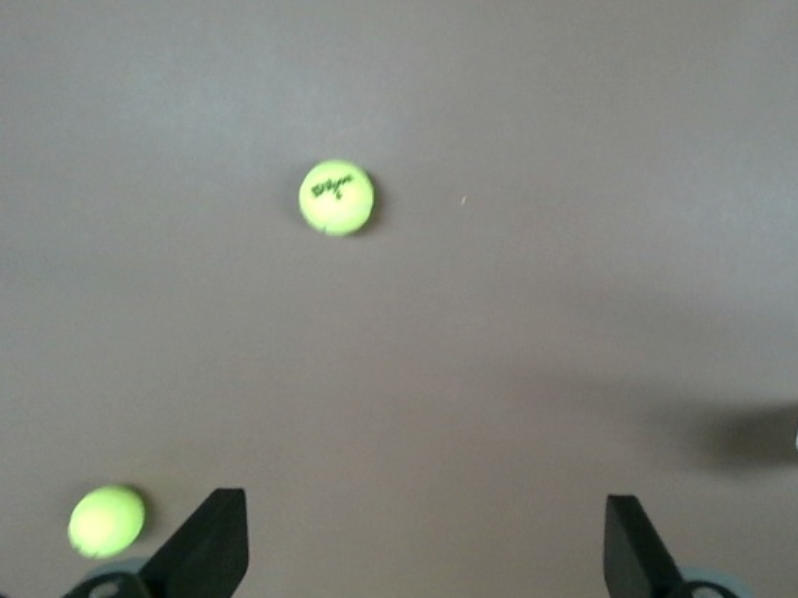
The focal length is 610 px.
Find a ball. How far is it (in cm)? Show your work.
Position in the image: (336, 190)
Opposite edges: (299, 198), (373, 198)
Apparent size = 373 - 299 = 74 px
True size: about 6.8 cm
Distance = focal length * true size / apparent size = 610 * 6.8 / 74 = 56.1 cm
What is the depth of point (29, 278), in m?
0.623
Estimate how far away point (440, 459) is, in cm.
66.1
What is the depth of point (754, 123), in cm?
61.0
